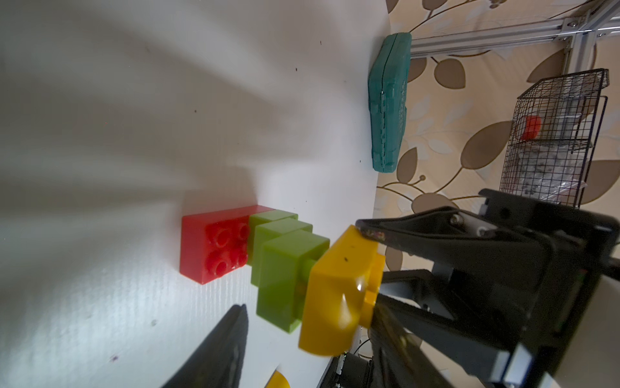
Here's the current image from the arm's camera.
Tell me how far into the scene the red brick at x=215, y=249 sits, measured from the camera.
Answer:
12.0 centimeters.
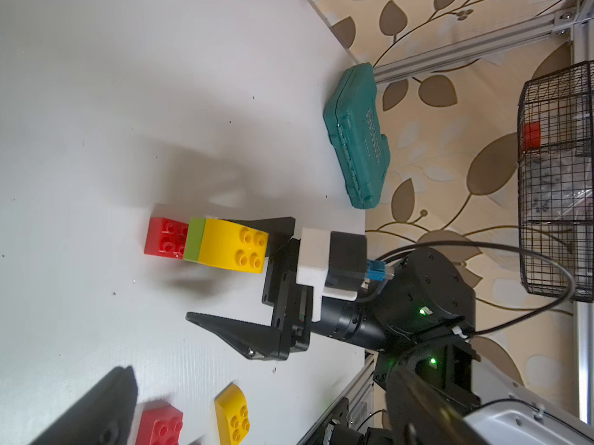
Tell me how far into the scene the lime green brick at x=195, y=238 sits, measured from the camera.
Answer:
21.8 centimeters.
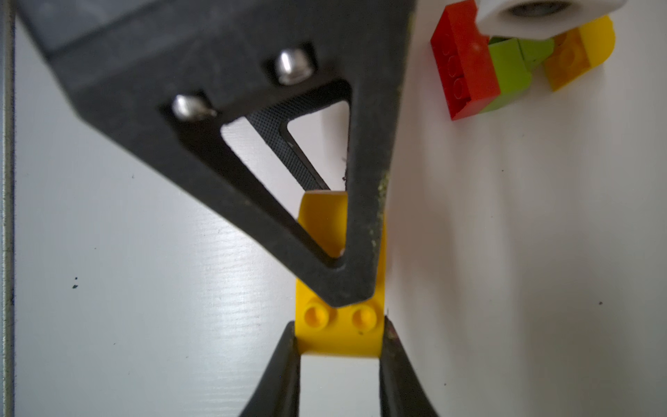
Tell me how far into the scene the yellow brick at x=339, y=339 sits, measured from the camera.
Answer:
8.3 centimeters.
